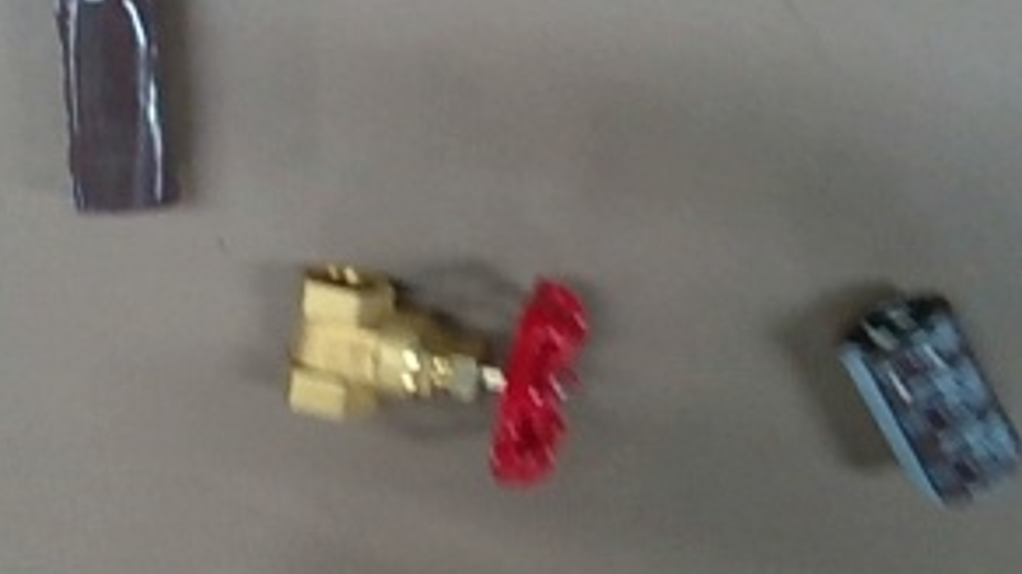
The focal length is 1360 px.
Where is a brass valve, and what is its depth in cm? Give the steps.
Position in the image: (369, 348)
Opposite edges: (295, 343), (484, 343)
Apparent size = 484 - 295 = 189 px
Real size: about 5.0 cm
Depth = focal length * real size / apparent size = 1360 * 5.0 / 189 = 36.0 cm
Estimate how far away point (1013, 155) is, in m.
0.349
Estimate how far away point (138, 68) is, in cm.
33.7
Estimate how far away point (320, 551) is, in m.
0.380
